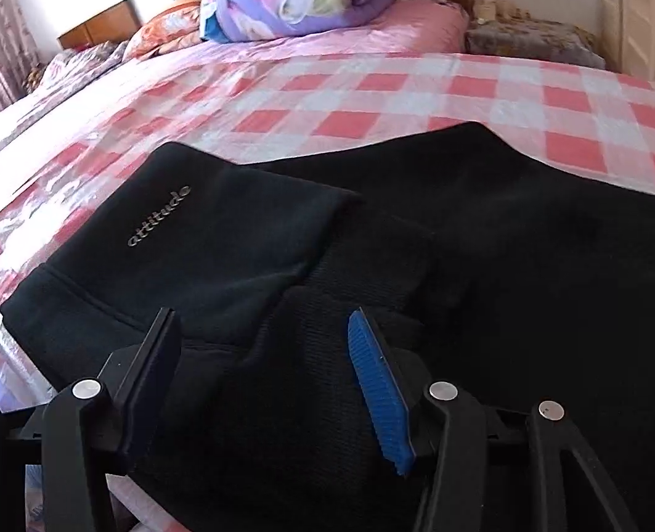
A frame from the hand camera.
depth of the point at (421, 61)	450mm
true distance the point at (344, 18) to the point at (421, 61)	759mm
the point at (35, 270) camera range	224mm
